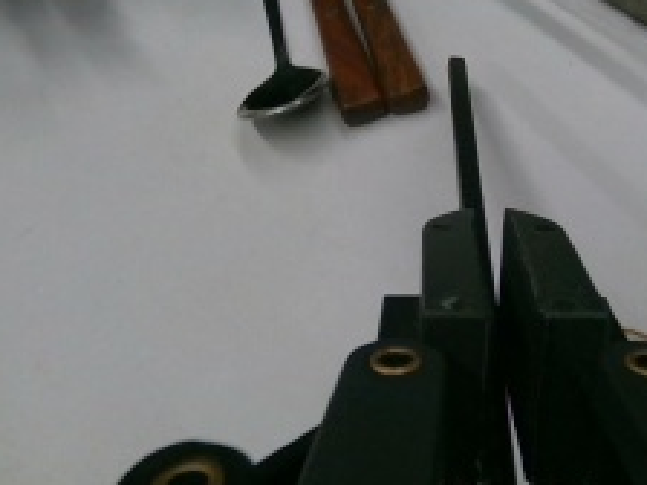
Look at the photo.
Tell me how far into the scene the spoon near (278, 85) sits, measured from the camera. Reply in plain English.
Close to 246 millimetres.
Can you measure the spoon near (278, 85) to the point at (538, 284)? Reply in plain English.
Straight line: 189 millimetres.
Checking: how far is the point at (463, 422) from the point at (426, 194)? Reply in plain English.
Straight line: 136 millimetres.
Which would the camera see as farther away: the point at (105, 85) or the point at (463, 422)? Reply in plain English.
The point at (105, 85).
